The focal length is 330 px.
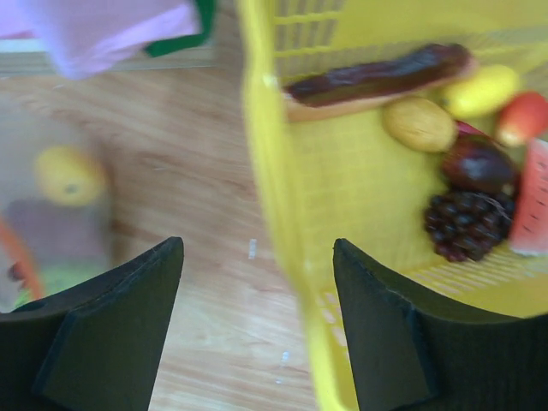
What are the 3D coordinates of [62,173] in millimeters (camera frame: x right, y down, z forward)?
(-195, -28, 307)

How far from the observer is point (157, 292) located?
117 millimetres

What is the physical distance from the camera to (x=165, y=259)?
0.126 metres

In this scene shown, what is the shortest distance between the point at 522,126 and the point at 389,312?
47.0cm

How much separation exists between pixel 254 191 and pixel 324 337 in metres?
0.263

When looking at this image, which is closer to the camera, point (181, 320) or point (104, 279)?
point (104, 279)

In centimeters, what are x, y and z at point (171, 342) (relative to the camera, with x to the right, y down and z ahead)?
(-12.2, 17.0, 40.6)

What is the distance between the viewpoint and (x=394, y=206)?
0.450 m

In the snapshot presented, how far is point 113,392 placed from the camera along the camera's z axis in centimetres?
8.6

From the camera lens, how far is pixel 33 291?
0.289 metres

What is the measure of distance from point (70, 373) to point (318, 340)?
14.8 cm

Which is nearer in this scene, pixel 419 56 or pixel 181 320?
pixel 419 56

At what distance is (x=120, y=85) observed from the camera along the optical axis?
0.424 metres

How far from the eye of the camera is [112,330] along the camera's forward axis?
0.086 meters

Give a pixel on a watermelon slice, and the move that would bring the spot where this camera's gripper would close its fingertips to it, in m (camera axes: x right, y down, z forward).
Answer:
[535, 197], offset (0.344, -0.027, 0.272)

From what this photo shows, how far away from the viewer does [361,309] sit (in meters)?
0.106

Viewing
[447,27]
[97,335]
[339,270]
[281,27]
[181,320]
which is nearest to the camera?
[97,335]

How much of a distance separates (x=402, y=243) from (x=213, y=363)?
0.288 meters
